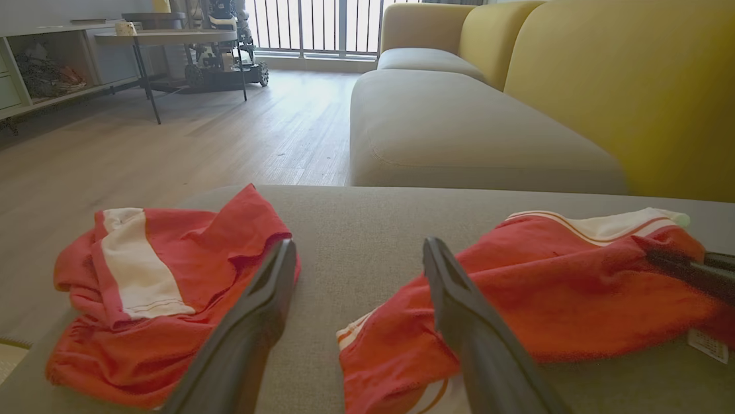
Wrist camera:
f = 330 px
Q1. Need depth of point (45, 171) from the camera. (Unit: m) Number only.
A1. 1.188

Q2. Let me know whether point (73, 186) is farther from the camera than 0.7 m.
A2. yes

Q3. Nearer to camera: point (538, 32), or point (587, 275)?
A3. point (587, 275)

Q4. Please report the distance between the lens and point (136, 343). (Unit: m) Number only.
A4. 0.196

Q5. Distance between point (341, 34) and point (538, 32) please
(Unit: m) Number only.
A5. 2.340

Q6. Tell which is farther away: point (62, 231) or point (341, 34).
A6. point (341, 34)

